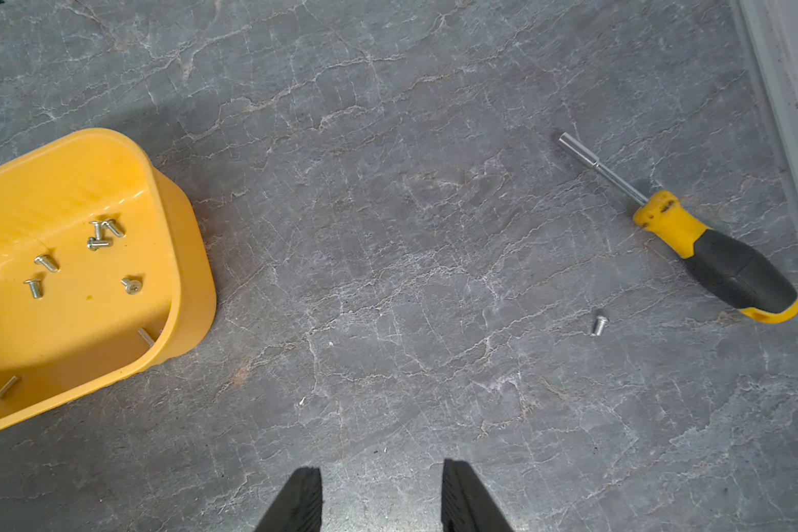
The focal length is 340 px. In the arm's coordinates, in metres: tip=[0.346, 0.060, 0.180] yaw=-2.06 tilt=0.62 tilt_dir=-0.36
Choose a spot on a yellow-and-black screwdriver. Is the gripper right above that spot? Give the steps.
Yellow-and-black screwdriver: pixel (732, 270)
Where the gripper would land: (405, 404)
Gap right in the image ~ 0.215 m
Gap up in the image ~ 0.086 m
Image right, in the arm's axes = (cos(yaw), sin(yaw)) = (cos(-2.06), sin(-2.06)) = (-0.470, -0.883)
Image up, in the arm's axes = (-sin(yaw), cos(yaw)) = (0.883, -0.470)
Move = gap right * image right + gap up * image up = 0.215 * (-0.470, -0.883) + 0.086 * (0.883, -0.470) = (-0.025, -0.230) m
Goal = tip + move = (0.346, 0.060) + (-0.025, -0.230) = (0.321, -0.170) m
Length of the move = sqrt((-0.025)**2 + (-0.230)**2) = 0.231 m
Lined up (within 0.02 m)? 0.231 >= 0.02, so no
